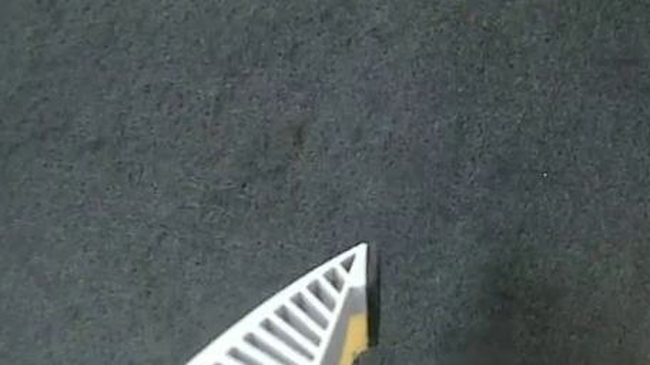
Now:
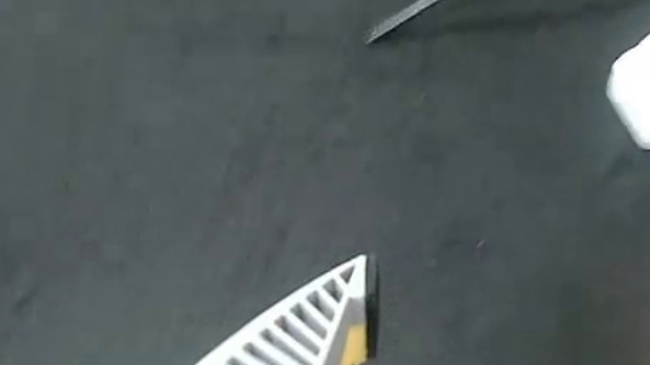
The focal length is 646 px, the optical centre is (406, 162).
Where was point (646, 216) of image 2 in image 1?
out of view
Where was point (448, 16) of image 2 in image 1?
out of view
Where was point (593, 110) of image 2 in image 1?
out of view
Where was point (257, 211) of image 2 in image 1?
[267, 104]
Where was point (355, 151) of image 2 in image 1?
[396, 44]
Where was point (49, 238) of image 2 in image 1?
[12, 107]
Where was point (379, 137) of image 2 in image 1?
[428, 29]
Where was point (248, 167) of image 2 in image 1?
[261, 48]
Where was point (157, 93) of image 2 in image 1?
out of view
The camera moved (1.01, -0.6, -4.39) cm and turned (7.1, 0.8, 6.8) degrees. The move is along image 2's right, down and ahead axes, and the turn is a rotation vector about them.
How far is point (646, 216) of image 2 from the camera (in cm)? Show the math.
Match in image 1: out of view, so can't triangulate
Depth by eye: about 20.9 cm
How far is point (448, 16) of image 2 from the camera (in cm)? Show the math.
Match in image 1: out of view, so can't triangulate
Depth by eye: about 24.6 cm
